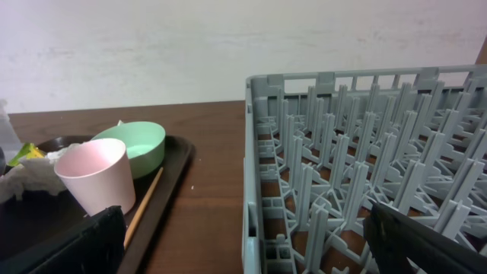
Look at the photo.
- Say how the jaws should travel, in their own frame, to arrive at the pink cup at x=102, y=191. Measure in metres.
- Move 0.15m to the left, 0.10m down and 0.15m forward.
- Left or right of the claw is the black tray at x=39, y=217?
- Going by the photo, left.
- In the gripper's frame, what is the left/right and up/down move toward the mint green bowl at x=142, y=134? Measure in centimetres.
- Move 18cm to the left and 11cm down.
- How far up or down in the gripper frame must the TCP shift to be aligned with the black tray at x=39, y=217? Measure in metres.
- Shift 0.16m down.
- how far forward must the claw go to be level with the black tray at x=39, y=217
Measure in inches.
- Roughly 7in ahead of the tips.
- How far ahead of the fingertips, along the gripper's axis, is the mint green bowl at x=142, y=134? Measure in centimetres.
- The mint green bowl at x=142, y=134 is 32cm ahead.
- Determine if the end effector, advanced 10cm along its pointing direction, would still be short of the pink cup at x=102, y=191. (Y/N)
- Y
